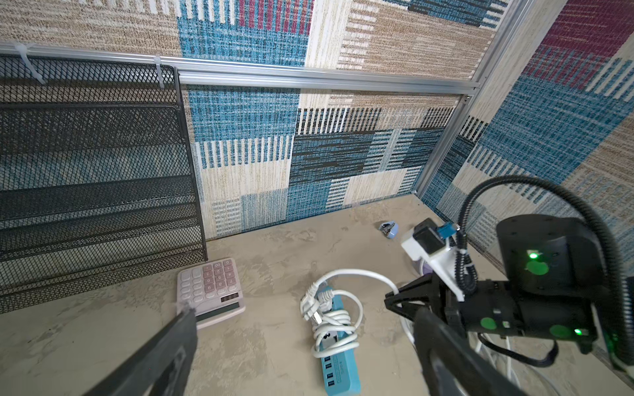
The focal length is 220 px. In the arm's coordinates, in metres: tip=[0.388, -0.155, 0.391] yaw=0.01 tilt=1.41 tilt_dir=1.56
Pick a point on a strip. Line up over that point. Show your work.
Strip: pixel (339, 360)
Going straight down, the gripper lands: below the image
Gap right in the image ≈ 0.097 m
Gap up in the image ≈ 0.094 m
Image right, in the arm's axes = (cos(yaw), sin(yaw)) = (cos(0.01), sin(0.01)) = (1.000, 0.010)
Image up, in the arm's axes = (-sin(yaw), cos(yaw)) = (-0.010, 1.000)
Move = gap right × image right + gap up × image up = 0.097 × (1.000, 0.010) + 0.094 × (-0.010, 1.000) = (0.096, 0.095) m
Target = tip + move = (0.388, -0.155) + (0.096, 0.095) = (0.484, -0.060) m
Length of the move = √(0.096² + 0.095²) = 0.135 m
Already lined up (within 0.02 m)? 0.135 ≥ 0.02, so no
